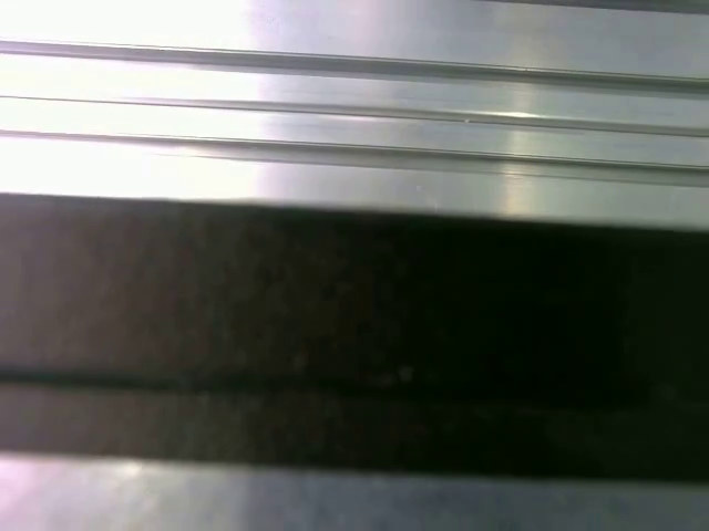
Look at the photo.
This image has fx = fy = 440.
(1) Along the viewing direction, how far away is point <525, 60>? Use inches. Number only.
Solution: 7.6
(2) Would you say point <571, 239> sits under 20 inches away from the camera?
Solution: yes
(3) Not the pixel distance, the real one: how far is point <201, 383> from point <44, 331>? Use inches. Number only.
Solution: 2.6
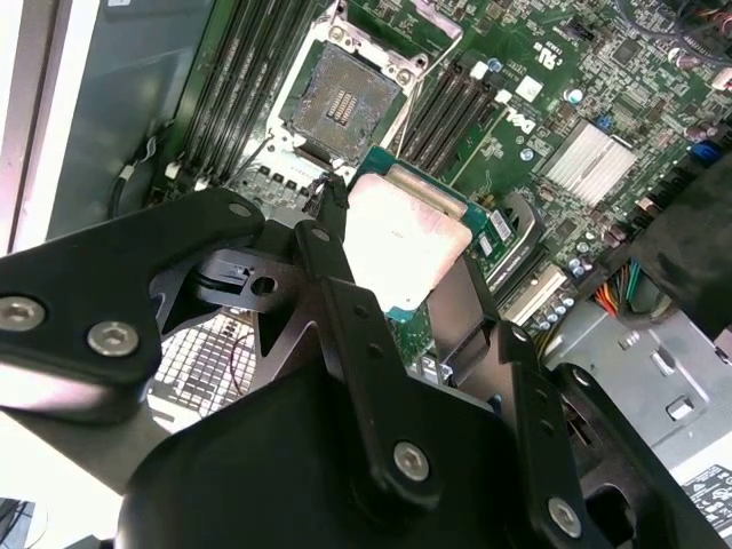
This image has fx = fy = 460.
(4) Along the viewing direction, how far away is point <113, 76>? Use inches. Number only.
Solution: 7.3
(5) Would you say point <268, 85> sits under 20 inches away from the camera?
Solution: yes
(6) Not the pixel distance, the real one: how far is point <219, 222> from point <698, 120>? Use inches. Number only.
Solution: 12.6
